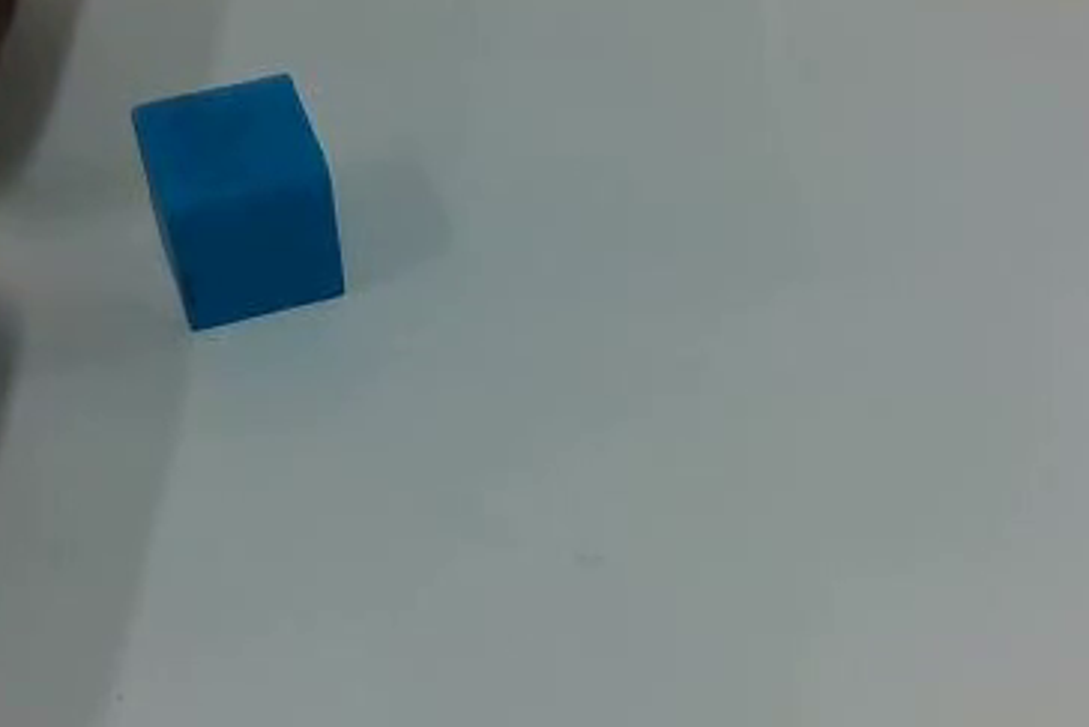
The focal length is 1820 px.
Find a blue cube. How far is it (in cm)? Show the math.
Location: (234, 160)
Opposite edges: (215, 87), (271, 310)
Apparent size = √((271 − 215)² + (310 − 87)²) = 230 px
True size ≈ 6.8 cm
Depth = focal length × true size / apparent size = 1820 × 6.8 / 230 = 53.8 cm
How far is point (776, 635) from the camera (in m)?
0.469
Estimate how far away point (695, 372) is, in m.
0.530
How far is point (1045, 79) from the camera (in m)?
0.611
